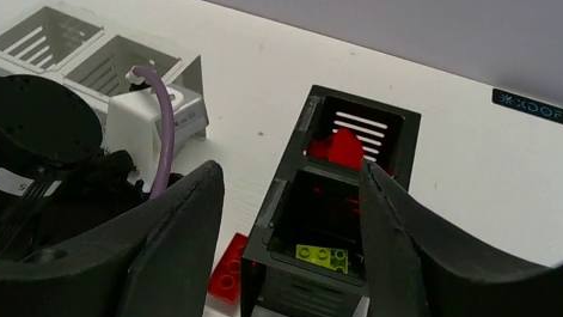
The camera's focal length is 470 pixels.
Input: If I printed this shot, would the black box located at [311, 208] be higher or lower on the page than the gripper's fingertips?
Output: lower
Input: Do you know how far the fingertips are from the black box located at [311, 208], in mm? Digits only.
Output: 274
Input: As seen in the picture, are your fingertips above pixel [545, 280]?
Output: yes
